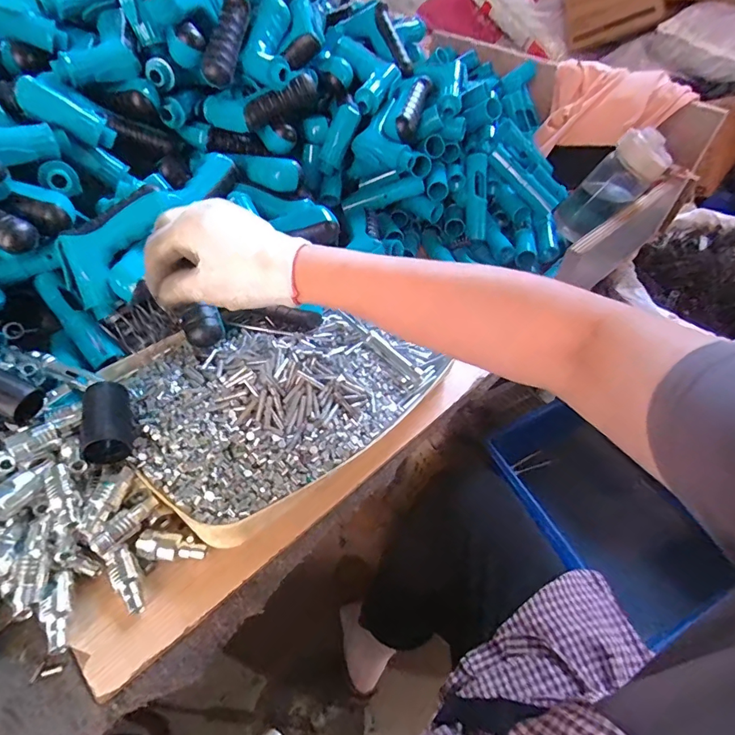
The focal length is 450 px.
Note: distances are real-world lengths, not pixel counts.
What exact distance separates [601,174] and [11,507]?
811mm

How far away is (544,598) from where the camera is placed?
0.47 metres

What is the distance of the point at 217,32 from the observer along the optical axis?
20.47 inches

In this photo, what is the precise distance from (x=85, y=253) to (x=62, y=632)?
32.3 centimetres

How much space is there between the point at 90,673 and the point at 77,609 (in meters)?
0.05

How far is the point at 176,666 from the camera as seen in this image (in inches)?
12.55

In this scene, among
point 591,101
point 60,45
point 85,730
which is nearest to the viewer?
point 85,730

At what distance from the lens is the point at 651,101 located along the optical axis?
2.453ft

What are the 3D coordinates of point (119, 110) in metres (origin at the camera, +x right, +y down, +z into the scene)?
(-0.297, -0.308, 0.537)

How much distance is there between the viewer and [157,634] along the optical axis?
0.32 meters

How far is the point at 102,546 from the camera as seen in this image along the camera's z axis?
32.7 cm

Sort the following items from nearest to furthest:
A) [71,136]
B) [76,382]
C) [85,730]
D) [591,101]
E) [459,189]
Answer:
[85,730] < [76,382] < [71,136] < [459,189] < [591,101]

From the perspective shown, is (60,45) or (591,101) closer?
(60,45)

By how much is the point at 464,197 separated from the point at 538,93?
37.9cm

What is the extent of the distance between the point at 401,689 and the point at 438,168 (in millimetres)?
872

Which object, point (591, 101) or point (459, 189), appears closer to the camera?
point (459, 189)

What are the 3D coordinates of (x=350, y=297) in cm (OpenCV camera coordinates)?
(-1.2, -5.1, 32.9)

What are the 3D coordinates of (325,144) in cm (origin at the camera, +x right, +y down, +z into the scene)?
(-5.7, -30.2, 60.8)

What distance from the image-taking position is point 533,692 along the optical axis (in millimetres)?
417

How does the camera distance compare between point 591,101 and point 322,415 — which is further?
point 591,101

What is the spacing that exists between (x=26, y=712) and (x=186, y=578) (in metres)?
0.12

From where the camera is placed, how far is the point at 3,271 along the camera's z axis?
0.43 metres

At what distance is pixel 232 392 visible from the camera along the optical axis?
0.40 meters
